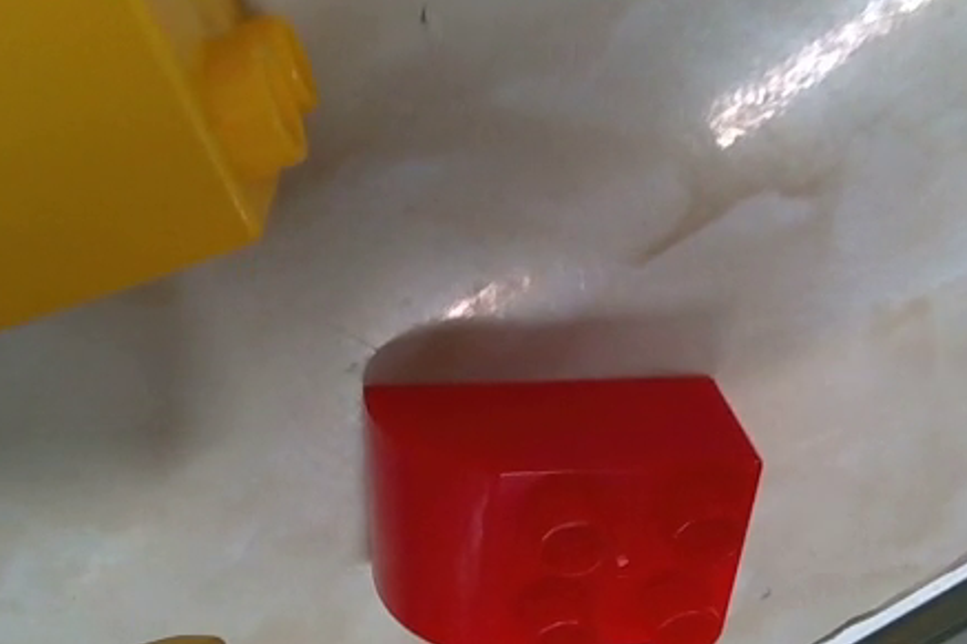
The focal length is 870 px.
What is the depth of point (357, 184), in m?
0.099
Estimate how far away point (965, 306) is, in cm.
12.1
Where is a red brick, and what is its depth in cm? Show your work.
Location: (560, 518)
Endpoints: (371, 529), (750, 519)
Size in the image = sqrt((750 - 371)^2 + (529 - 519)^2) = 379 px
True size ≈ 4.9 cm
Depth = focal length * true size / size in the image = 870 * 4.9 / 379 = 11.2 cm
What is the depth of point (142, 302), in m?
0.102
